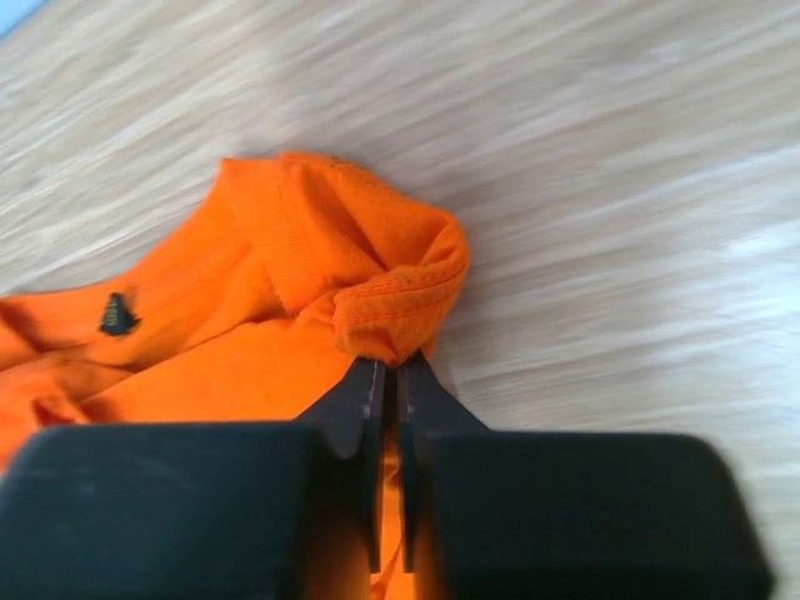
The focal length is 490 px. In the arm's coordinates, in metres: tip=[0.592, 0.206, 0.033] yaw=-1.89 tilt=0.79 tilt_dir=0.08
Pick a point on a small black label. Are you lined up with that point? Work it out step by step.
Small black label: at (120, 321)
Where the gripper would land if it went straight down: (404, 350)
Offset right in the picture ~ -0.106 m
Offset up in the picture ~ 0.004 m
Picture right, in the arm's axes = (cos(yaw), sin(yaw)) = (cos(-1.89), sin(-1.89)) = (-0.314, -0.949)
Picture up, in the arm's axes = (-sin(yaw), cos(yaw)) = (0.949, -0.314)
Move = offset right * picture right + offset up * picture up = -0.106 * (-0.314, -0.949) + 0.004 * (0.949, -0.314) = (0.037, 0.099) m
Goal = tip + move = (0.592, 0.206) + (0.037, 0.099) = (0.629, 0.305) m
Length of the move = sqrt(0.037**2 + 0.099**2) = 0.106 m
Lined up (within 0.02 m)? 0.106 >= 0.02, so no
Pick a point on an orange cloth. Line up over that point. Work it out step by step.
Orange cloth: at (306, 268)
Where the gripper would land if it went straight down: (404, 350)
Offset right in the picture ~ -0.025 m
Offset up in the picture ~ 0.027 m
Picture right, in the arm's axes = (cos(yaw), sin(yaw)) = (cos(-1.89), sin(-1.89)) = (-0.314, -0.949)
Picture up, in the arm's axes = (-sin(yaw), cos(yaw)) = (0.949, -0.314)
Move = offset right * picture right + offset up * picture up = -0.025 * (-0.314, -0.949) + 0.027 * (0.949, -0.314) = (0.033, 0.015) m
Goal = tip + move = (0.592, 0.206) + (0.033, 0.015) = (0.625, 0.221) m
Length of the move = sqrt(0.033**2 + 0.015**2) = 0.036 m
Lined up before the move (within 0.02 m)? 0.036 >= 0.02, so no
